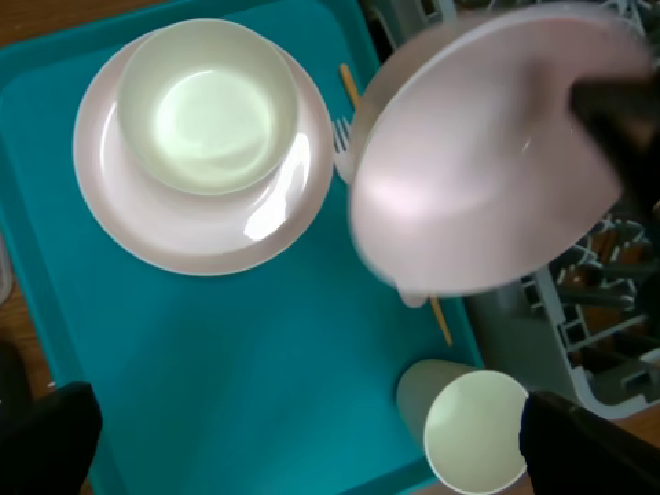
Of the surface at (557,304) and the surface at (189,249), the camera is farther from the surface at (189,249).
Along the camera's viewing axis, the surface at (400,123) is 20 cm out.
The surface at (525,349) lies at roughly 31 cm from the camera.
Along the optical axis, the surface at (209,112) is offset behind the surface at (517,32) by 17 cm.
